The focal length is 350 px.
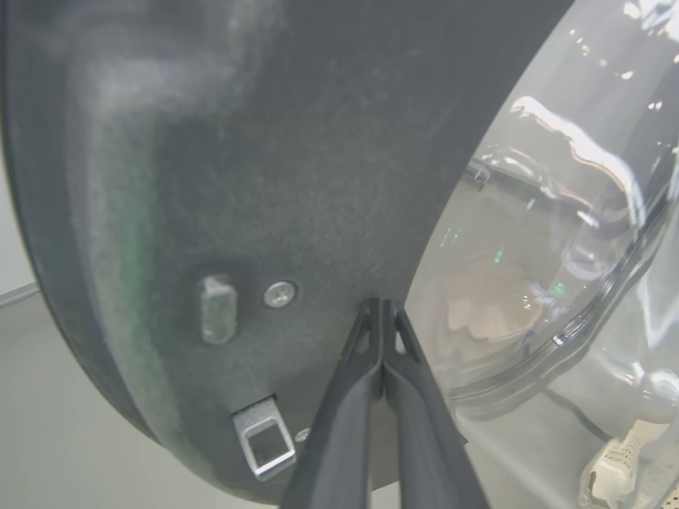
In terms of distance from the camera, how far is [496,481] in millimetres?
418

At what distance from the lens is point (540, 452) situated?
1.344 feet

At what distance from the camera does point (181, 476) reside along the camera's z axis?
0.400 meters

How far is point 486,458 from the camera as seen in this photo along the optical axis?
1.441ft

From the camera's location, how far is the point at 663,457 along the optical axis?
34.8 centimetres

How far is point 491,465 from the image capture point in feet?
1.416
